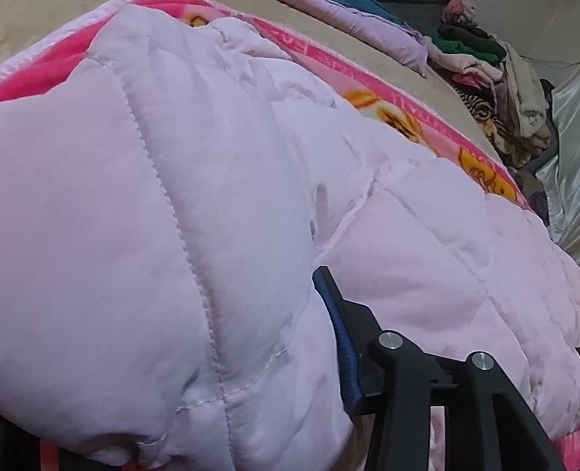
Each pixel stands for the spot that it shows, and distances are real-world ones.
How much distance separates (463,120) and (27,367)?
1.252 meters

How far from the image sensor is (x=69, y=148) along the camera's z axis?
0.054m

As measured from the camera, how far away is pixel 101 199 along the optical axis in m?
0.055

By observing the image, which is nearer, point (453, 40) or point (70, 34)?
point (70, 34)

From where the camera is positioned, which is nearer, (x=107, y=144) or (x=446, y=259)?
(x=107, y=144)

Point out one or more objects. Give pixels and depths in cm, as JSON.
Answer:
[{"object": "puffy pale pink quilted jacket", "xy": [146, 201], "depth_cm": 6.0}]

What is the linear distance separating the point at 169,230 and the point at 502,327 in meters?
0.148

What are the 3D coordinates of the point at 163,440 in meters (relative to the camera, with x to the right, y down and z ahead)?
(-0.024, 0.045, 0.056)

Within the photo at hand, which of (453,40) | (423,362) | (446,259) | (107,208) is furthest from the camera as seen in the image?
(453,40)

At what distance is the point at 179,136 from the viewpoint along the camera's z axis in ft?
0.217

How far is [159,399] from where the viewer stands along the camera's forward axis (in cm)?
5.4

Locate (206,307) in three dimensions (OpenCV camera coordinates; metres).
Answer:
(-0.016, 0.014, 0.063)

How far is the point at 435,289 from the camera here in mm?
124

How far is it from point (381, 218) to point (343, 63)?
24.77 inches

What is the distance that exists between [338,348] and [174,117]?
7.1cm

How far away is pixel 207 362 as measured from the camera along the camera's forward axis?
0.203 feet

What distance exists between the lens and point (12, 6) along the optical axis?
28.9 cm

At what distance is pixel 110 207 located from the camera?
5.6 cm
